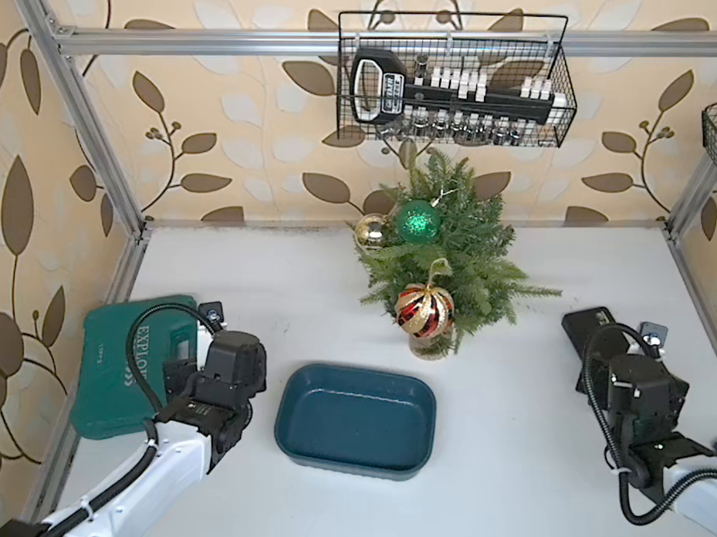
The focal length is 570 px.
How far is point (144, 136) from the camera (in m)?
1.10
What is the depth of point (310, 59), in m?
0.98
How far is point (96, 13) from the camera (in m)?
0.91
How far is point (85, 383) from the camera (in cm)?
100.0
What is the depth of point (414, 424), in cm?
94.3
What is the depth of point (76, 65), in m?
0.99
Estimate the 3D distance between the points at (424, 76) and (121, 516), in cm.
68.2
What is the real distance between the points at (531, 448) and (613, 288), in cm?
39.6
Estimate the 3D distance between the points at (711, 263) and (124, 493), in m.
1.18
